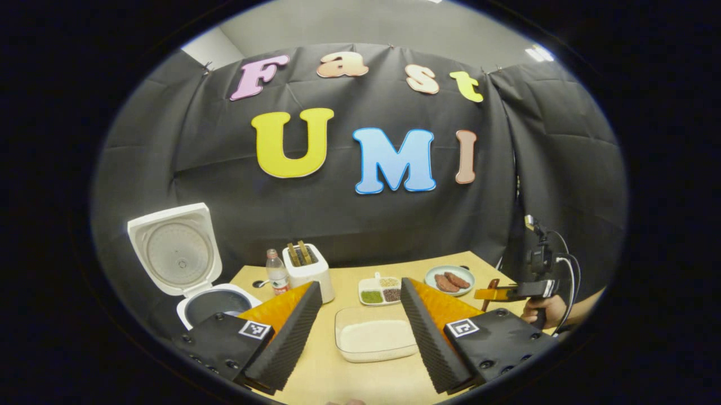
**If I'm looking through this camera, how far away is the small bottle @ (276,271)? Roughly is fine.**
Around 522 mm.

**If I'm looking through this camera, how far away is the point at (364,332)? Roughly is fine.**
Around 400 mm.

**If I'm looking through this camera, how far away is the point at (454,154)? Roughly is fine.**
Around 773 mm.

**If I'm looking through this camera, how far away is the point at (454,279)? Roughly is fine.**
Around 620 mm.

